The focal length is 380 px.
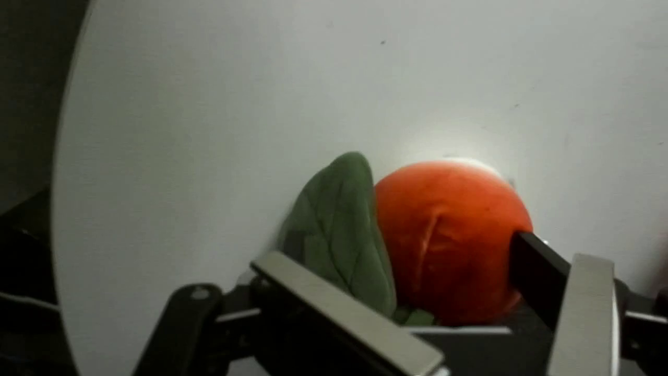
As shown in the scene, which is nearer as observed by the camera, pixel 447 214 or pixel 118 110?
pixel 447 214

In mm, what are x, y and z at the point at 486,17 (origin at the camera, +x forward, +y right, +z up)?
(171, 67, 77)

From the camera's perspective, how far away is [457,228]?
154 mm

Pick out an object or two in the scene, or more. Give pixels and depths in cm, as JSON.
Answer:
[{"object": "green leaf", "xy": [339, 224], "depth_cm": 15.8}]

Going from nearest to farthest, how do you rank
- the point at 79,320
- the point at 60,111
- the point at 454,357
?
1. the point at 454,357
2. the point at 60,111
3. the point at 79,320

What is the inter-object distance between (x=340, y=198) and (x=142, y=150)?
122 millimetres

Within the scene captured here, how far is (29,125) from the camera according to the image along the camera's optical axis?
0.21 m

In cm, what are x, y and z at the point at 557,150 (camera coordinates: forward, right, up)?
(19.6, 11.4, 2.0)

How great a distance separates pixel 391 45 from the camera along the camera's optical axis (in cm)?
17.9

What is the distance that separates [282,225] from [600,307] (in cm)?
16.2

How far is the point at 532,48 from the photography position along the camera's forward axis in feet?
0.58

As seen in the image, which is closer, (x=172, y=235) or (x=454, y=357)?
(x=454, y=357)

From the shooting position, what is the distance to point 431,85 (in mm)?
185

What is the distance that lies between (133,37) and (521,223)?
0.20 metres

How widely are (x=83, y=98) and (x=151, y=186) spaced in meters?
0.06

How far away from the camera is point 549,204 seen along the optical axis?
0.21m

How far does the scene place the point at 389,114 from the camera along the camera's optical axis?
0.632 feet

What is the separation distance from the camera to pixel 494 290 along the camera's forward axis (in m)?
0.16
